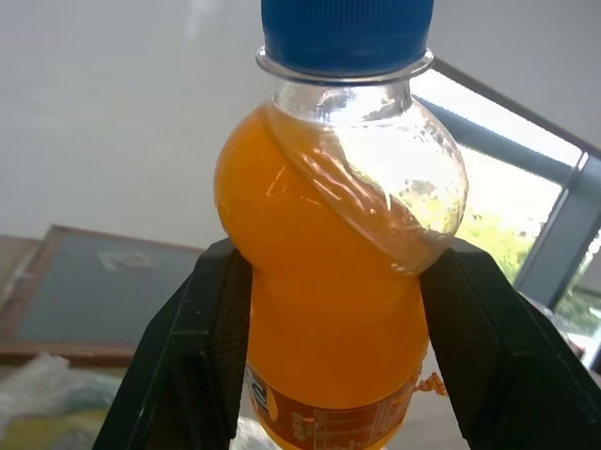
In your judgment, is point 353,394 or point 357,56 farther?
point 353,394

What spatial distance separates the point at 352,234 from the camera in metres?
0.069

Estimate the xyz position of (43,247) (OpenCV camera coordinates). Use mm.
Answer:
(-369, 29, 526)

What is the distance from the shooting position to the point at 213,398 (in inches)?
2.60

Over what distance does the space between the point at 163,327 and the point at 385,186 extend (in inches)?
1.91

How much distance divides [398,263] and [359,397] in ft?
0.131

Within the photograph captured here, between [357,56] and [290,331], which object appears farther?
[290,331]

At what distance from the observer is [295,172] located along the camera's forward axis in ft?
0.228

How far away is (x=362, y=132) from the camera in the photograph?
7.2 centimetres

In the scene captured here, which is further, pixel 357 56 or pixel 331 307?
pixel 331 307

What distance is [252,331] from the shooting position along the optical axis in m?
0.093

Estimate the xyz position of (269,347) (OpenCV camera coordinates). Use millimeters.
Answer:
(-8, 30, 92)

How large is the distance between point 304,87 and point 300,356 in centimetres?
6.1

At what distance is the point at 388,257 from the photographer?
0.073 m

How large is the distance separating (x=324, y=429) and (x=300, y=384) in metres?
0.016

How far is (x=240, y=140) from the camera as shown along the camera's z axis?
7.7 centimetres

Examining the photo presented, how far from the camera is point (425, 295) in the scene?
84 mm

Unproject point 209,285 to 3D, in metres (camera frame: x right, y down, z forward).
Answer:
(-0.018, 0.012, 0.073)

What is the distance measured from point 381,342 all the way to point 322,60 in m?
0.063

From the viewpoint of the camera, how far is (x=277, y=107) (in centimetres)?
7.5
